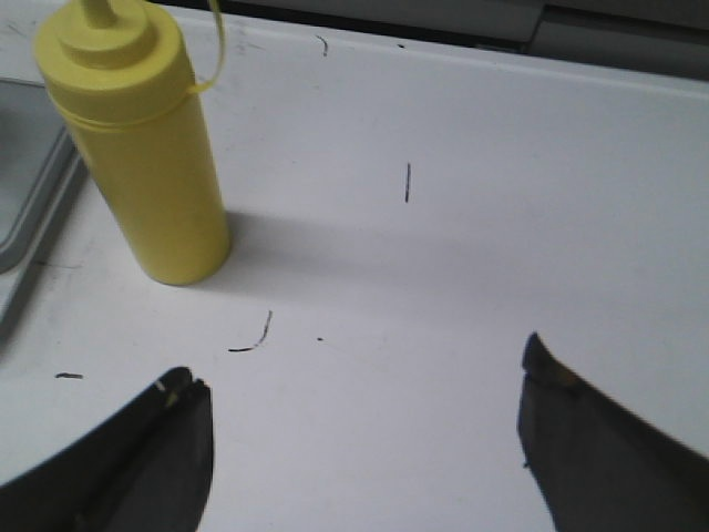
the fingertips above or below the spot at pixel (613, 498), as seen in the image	above
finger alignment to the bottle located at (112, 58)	10.1 centimeters to the left / 6.7 centimeters up
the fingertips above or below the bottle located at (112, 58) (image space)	below
